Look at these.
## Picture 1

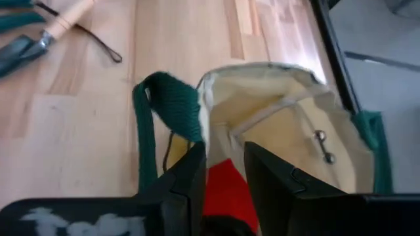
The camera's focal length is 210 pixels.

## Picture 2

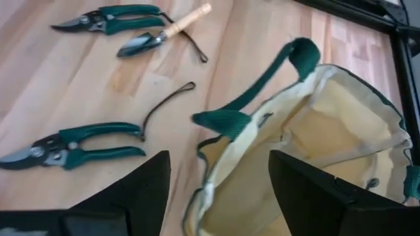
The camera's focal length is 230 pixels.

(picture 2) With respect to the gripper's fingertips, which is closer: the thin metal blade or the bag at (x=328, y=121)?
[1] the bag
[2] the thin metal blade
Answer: [1]
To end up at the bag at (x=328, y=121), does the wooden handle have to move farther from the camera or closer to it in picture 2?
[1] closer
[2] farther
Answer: [1]
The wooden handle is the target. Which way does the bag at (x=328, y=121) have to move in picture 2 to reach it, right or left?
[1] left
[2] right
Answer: [1]
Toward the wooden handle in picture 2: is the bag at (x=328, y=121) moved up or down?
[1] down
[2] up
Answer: [2]
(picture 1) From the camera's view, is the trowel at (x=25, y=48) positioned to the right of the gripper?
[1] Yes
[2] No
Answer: [2]
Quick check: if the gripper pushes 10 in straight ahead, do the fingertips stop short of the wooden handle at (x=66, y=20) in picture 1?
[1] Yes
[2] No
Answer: [2]
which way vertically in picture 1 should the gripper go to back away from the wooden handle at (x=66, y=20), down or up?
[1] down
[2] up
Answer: [1]
